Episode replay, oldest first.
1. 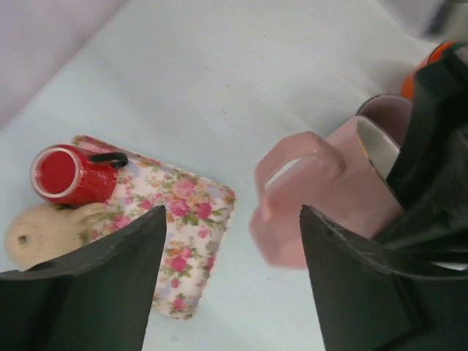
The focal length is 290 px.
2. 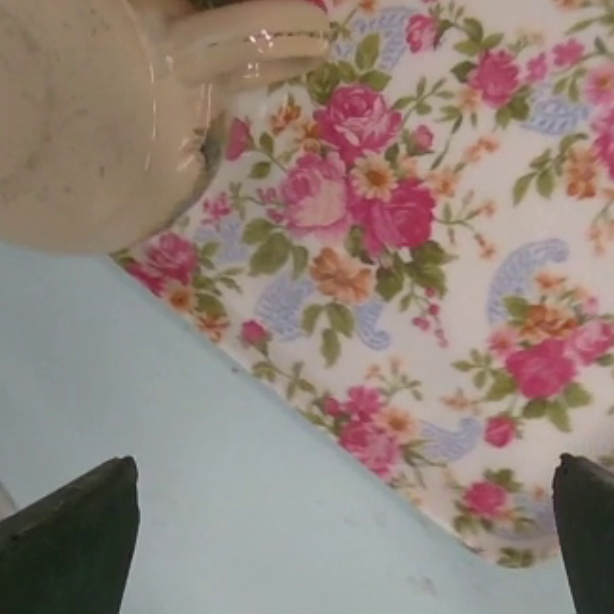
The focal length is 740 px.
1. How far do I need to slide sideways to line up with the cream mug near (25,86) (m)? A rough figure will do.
From here, 0.09 m to the left.
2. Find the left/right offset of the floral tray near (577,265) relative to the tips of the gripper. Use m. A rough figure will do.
It's 0.08 m to the right.
